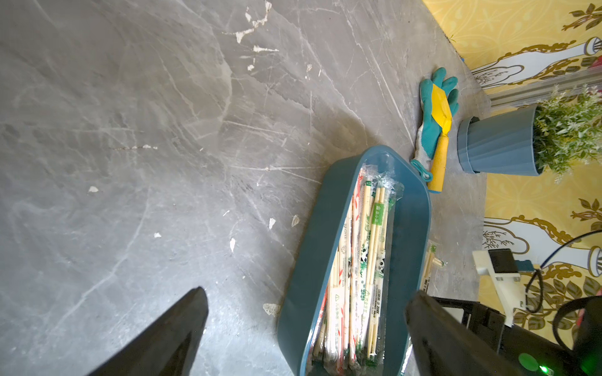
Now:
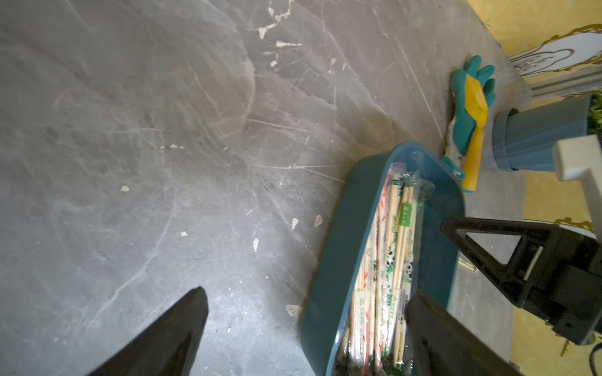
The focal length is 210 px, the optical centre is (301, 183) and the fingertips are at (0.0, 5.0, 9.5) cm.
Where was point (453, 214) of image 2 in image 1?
[422, 213]
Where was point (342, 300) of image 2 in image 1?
[316, 298]
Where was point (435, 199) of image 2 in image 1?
[405, 199]
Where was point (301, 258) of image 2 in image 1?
[278, 257]
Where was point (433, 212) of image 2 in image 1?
[403, 212]
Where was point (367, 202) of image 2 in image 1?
[340, 202]
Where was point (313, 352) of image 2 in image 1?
[289, 350]
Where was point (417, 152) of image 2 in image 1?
[388, 155]
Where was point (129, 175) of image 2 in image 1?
[98, 176]
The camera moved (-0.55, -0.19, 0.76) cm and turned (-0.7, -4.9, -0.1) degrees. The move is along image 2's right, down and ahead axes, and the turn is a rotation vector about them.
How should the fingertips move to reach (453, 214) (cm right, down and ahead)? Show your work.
Match in image 1: (422, 213)
Lens distortion: small
Corrected for the turn = (422, 213) rotated by (0.7, 4.9, 0.1) degrees = (447, 212)
Disparity in x = 447 - 453 = -6 px, too small to triangulate
Depth by eye: about 26.2 cm
Right of the camera: about 19.0 cm
Down from the camera: about 3.6 cm
Offset = (right, down, depth) - fingertips = (19.0, 3.6, 26.2) - (0.0, 5.0, 9.5) = (19.0, -1.4, 16.7) cm
Between the fingers? no
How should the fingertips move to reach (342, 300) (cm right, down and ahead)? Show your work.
Match in image 1: (316, 298)
Lens distortion: small
Corrected for the turn = (316, 298) rotated by (0.7, 4.9, 0.1) degrees = (334, 296)
Disparity in x = 334 - 342 = -8 px, too small to triangulate
Depth by eye: about 17.0 cm
Right of the camera: about 3.3 cm
Down from the camera: about 8.9 cm
Offset = (right, down, depth) - fingertips = (3.3, 8.9, 17.0) - (0.0, 5.0, 9.5) = (3.3, 3.9, 7.5) cm
Between the fingers? no
